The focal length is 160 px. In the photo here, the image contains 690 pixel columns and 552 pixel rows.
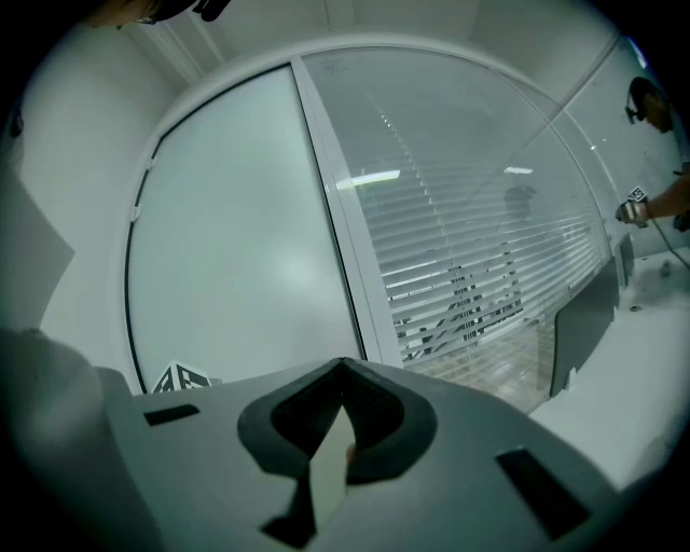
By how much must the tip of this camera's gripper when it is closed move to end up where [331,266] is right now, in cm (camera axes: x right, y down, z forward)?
(-1.7, -7.2, 20.3)

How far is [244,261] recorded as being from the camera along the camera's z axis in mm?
324

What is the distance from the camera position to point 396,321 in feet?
0.894

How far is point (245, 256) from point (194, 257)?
176 mm

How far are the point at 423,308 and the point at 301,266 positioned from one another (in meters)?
0.243

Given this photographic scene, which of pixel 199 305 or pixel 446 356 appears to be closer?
pixel 446 356

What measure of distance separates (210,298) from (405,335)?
433 mm

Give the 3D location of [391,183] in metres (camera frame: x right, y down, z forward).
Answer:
(0.097, -0.190, 0.300)

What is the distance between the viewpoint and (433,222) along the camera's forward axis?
0.287 metres

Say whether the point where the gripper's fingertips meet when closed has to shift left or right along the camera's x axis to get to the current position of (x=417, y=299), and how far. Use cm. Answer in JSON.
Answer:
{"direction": "right", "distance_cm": 13.9}

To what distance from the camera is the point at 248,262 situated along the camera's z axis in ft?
1.060

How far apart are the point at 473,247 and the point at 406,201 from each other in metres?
0.167

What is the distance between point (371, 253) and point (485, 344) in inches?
11.97

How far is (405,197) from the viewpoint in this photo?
0.295m

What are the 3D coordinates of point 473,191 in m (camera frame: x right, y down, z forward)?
(0.294, -0.194, 0.287)

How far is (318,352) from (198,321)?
31.5cm

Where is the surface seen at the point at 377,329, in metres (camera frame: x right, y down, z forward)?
(0.055, 0.087, 0.258)

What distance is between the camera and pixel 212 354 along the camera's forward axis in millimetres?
309

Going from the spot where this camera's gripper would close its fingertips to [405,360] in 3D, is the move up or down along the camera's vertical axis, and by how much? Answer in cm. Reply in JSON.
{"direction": "down", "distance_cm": 9.9}

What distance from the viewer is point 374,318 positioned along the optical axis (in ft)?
0.857

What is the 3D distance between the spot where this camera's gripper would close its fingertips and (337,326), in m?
0.196

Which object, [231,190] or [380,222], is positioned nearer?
[380,222]

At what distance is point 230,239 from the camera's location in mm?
333

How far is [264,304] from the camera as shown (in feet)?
1.022
